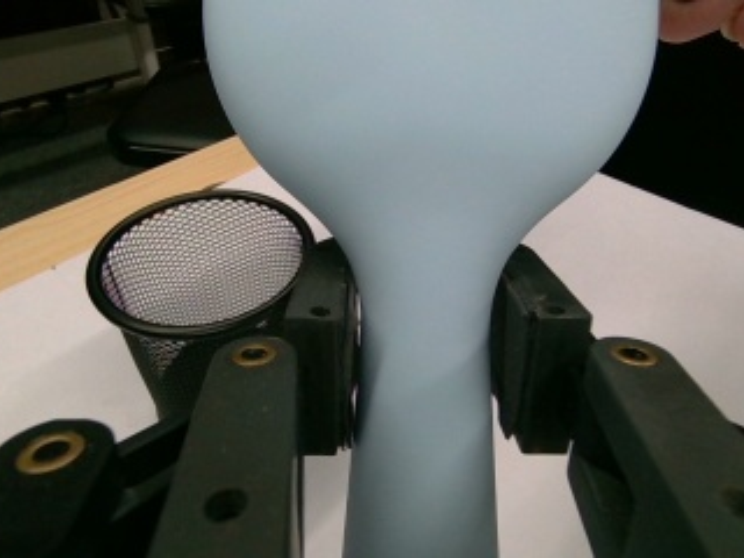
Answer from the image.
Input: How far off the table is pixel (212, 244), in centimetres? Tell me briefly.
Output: Its height is 7.2 cm.
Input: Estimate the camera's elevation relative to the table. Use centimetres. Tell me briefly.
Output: It's 23.5 cm up.
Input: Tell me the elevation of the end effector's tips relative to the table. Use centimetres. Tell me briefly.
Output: I'd estimate 15.9 cm.
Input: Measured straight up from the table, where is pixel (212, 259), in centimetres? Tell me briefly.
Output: It's 6.3 cm up.
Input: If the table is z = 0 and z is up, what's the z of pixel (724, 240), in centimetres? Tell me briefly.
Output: It's 0.0 cm up.
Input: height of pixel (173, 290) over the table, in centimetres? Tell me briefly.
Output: Its height is 5.2 cm.
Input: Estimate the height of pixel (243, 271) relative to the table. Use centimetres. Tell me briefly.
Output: It's 5.7 cm up.
